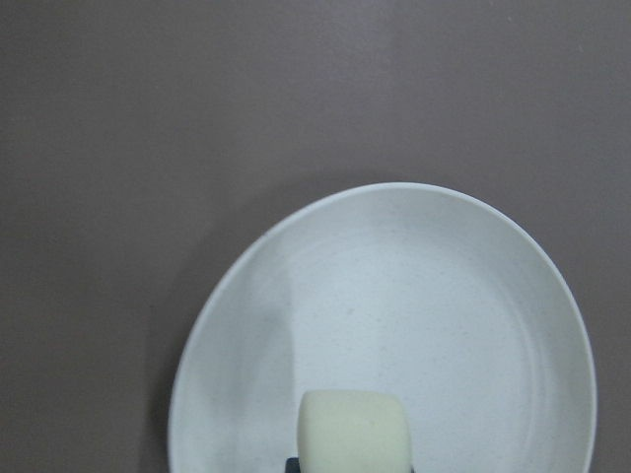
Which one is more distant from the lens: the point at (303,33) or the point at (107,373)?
point at (303,33)
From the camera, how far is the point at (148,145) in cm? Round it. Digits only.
21
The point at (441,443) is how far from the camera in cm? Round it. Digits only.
23
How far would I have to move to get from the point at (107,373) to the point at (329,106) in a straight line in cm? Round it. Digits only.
16
